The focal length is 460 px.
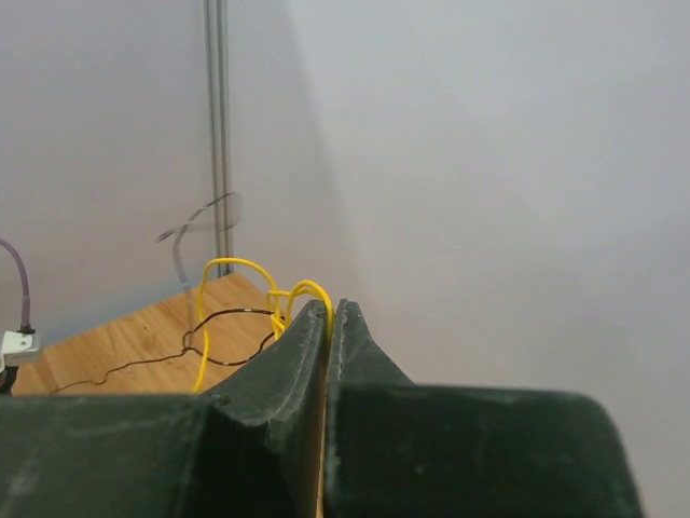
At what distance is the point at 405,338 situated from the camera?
0.780m

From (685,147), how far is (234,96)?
0.756 m

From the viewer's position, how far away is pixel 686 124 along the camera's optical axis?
41.5 cm

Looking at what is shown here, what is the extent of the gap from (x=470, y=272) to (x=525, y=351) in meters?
0.126

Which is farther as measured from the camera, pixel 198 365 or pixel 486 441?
pixel 198 365

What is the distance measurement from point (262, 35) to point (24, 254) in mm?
572

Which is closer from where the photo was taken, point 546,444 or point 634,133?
point 546,444

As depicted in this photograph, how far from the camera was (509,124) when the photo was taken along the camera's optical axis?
0.533m

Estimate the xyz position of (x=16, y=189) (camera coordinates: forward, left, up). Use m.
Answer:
(0.761, 0.545, 0.116)

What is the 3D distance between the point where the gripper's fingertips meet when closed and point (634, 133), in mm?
437

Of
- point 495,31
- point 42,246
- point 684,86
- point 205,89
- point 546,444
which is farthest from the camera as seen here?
point 205,89

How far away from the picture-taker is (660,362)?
0.497 metres

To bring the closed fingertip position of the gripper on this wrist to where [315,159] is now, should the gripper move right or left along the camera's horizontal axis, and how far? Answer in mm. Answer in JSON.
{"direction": "left", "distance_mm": 45}

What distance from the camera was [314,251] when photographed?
2.921 ft

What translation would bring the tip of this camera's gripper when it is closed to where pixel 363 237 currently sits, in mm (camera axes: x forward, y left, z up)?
(625, -38, 52)

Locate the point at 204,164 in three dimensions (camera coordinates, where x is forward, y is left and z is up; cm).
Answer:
(98.8, 30.1, 20.2)

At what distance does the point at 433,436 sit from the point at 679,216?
20.49 inches

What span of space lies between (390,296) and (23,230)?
0.647m

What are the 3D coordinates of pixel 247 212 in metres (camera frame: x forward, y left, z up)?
(1.022, 0.215, 0.104)

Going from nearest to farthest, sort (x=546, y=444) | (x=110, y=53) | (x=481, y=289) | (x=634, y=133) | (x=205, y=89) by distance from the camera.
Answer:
(x=546, y=444) < (x=634, y=133) < (x=481, y=289) < (x=110, y=53) < (x=205, y=89)

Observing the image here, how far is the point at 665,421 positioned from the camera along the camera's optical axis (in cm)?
51.2

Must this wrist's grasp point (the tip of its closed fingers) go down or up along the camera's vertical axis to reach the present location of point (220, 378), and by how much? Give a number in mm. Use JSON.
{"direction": "down", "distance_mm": 208}

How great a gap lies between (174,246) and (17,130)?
383 millimetres

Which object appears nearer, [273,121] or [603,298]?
[603,298]

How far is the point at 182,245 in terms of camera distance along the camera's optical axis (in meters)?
1.048

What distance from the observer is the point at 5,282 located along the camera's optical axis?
817 mm

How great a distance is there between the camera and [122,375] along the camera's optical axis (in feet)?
2.799
